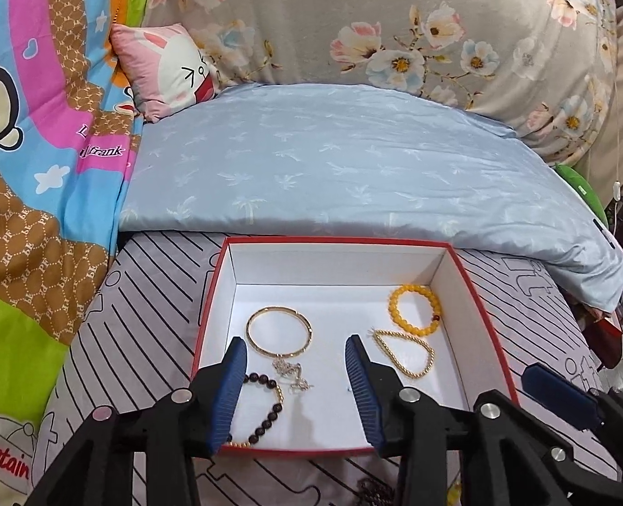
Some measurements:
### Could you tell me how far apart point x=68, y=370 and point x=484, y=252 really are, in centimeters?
55.1 centimeters

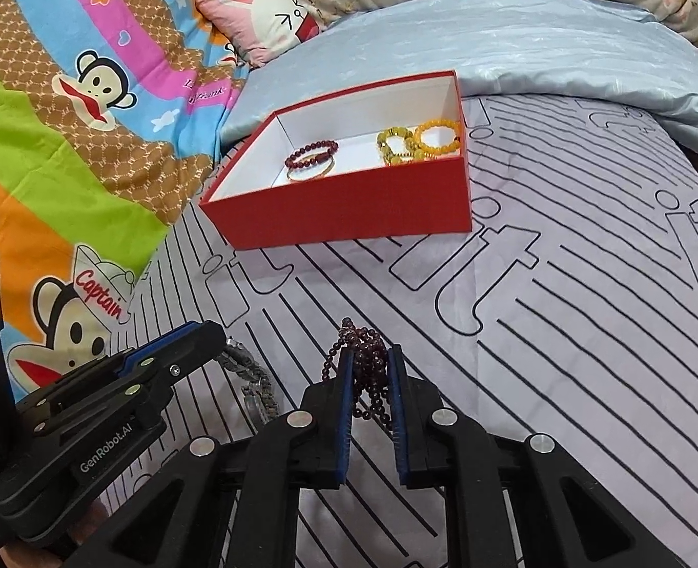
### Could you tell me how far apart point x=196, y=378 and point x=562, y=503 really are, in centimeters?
26.2 centimeters

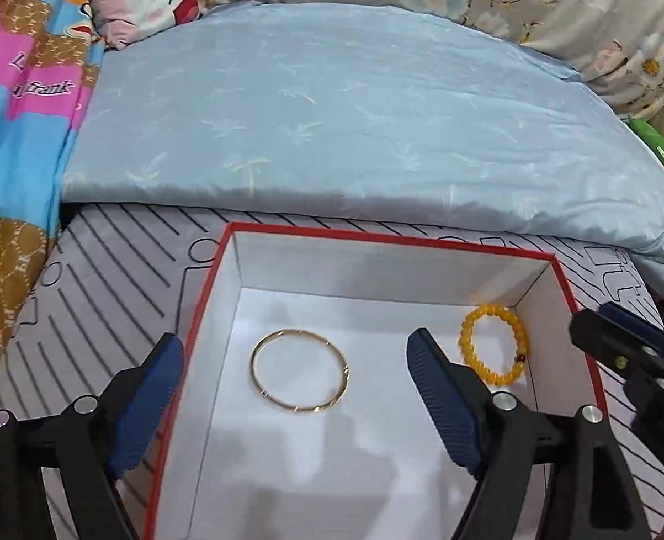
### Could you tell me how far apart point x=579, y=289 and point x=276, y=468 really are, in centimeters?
31.2 centimeters

